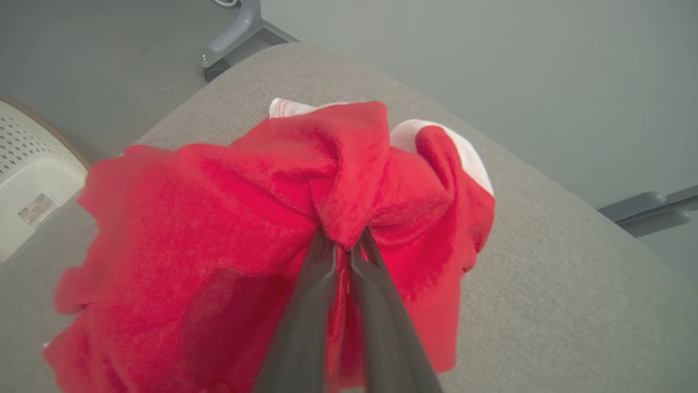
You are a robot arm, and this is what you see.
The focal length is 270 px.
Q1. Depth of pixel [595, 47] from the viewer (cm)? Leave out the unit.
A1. 37.8

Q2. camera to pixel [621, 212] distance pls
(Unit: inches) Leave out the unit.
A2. 22.1

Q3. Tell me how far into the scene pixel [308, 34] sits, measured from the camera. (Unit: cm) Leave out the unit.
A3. 60.7

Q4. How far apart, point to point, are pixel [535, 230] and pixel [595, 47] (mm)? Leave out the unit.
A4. 368

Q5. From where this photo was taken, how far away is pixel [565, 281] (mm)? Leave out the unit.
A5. 213

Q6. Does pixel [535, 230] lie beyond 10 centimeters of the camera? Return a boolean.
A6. true

